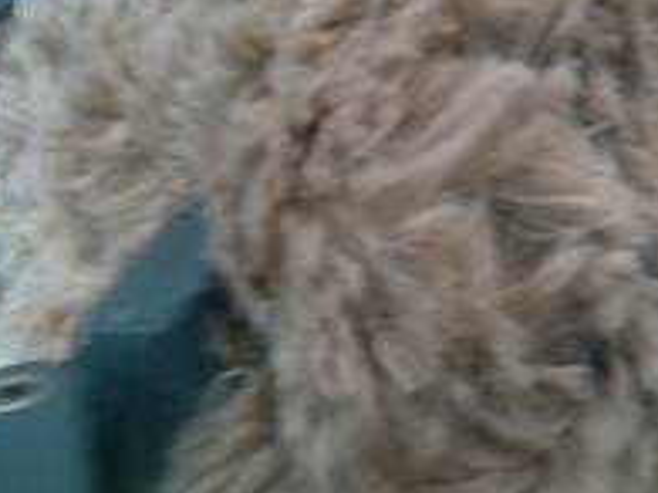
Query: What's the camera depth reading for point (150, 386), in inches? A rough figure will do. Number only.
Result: 3
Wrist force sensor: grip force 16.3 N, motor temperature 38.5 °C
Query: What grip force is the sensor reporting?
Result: 16.3 N
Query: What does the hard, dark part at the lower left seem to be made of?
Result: Probably plastic or painted metal.
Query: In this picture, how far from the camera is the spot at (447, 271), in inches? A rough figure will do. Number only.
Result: 3
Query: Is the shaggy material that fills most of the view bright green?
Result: No, it's tan or light brown.
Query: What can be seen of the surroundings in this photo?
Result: Very little, because a shaggy, furry material fills nearly the whole view.
